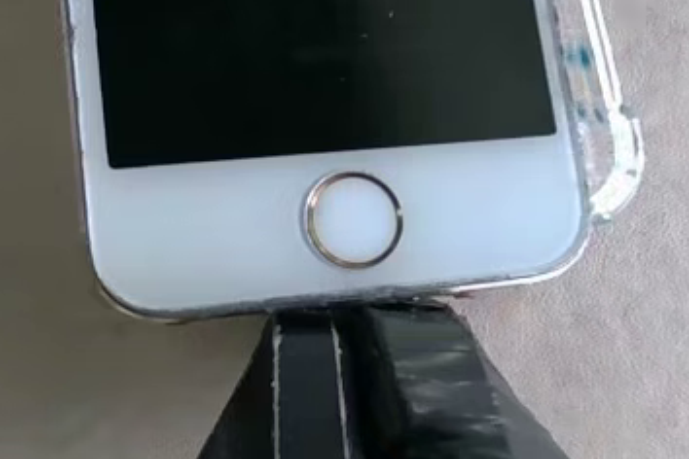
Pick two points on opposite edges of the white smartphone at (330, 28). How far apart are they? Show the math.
Actual size ≈ 5.6 cm
Opposite edges: (68, 53), (552, 7)
Size in pixels = √((552 − 68)² + (53 − 7)²) = 486 px
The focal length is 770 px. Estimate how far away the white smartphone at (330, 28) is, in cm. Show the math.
Depth = focal length × actual size ÷ size in pixels = 770 × 5.6 ÷ 486 = 8.9 cm
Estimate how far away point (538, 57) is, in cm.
9.0
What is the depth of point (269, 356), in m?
0.078
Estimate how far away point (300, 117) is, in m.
0.085
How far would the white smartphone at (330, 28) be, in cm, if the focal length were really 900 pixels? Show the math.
Depth = focal length × actual size ÷ size in pixels = 900 × 5.6 ÷ 486 = 10.4 cm
